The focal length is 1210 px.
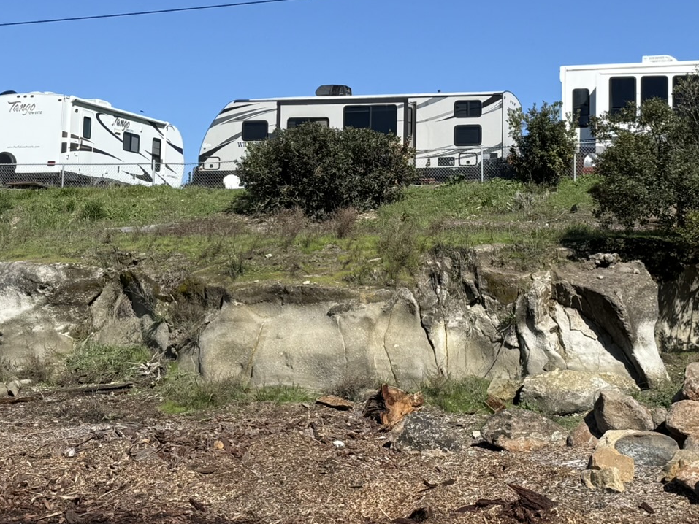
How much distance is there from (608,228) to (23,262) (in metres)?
10.2

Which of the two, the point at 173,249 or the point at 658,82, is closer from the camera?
the point at 173,249

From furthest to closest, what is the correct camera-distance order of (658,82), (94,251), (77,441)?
(658,82) > (94,251) > (77,441)

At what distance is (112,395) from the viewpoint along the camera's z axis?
728 inches

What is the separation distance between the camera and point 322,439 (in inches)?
587

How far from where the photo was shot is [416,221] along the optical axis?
75.2 ft

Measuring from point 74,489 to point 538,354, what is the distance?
7.96m

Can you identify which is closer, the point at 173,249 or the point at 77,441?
the point at 77,441

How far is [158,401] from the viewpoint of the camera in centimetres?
1800

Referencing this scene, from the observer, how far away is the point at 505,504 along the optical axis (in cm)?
1155

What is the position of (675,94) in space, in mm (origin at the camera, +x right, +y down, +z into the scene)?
(7250, -3715, 26148)

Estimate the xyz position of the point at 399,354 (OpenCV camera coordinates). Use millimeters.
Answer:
(789, 1418, 18752)

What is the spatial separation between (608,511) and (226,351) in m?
8.72

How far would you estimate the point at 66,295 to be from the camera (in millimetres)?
21158

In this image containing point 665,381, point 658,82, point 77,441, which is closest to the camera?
point 77,441

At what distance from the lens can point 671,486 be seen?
11996mm

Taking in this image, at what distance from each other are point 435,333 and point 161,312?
15.4ft

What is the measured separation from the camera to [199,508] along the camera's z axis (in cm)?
1248

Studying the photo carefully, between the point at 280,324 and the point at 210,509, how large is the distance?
6.49 metres

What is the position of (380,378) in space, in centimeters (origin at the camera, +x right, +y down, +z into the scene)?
(49, 177, 1860)

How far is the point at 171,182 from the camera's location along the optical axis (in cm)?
3571

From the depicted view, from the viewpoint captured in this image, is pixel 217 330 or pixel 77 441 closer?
pixel 77 441

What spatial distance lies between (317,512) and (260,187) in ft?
46.9
